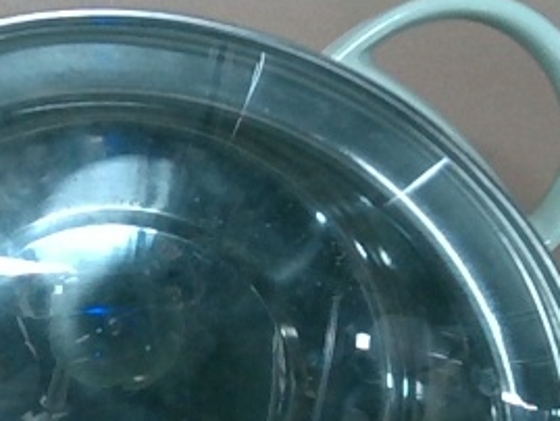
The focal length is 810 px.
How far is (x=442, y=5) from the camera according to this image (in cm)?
20.7

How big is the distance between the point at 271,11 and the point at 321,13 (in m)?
0.018

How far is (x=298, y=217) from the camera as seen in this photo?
8.76 inches

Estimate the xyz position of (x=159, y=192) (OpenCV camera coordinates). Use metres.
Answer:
(-0.034, -0.005, 0.223)

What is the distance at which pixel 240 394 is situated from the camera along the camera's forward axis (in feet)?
0.819

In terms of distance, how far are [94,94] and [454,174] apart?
0.281 feet

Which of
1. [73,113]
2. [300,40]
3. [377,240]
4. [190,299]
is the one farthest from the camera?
[300,40]

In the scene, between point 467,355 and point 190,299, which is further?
point 190,299

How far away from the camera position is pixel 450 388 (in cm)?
22.1

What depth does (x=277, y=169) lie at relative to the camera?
212mm

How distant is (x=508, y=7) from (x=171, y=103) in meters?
0.086

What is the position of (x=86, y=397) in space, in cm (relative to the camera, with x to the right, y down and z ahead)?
(-6.1, 5.9, 24.8)

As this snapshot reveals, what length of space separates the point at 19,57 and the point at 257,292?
101 mm

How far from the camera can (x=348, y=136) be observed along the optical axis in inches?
7.77

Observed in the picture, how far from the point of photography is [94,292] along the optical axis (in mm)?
239

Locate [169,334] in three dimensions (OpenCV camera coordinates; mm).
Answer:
(-34, 39, 248)

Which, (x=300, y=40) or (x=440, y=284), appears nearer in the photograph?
(x=440, y=284)

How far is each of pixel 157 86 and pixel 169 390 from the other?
4.19 inches

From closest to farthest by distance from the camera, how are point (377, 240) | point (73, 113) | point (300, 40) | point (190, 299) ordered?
point (73, 113), point (377, 240), point (190, 299), point (300, 40)

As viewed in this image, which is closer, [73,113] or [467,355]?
[73,113]

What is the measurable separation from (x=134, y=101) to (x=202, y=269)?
6.6cm

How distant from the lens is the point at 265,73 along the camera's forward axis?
0.618 ft

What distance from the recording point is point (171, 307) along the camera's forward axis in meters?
0.245
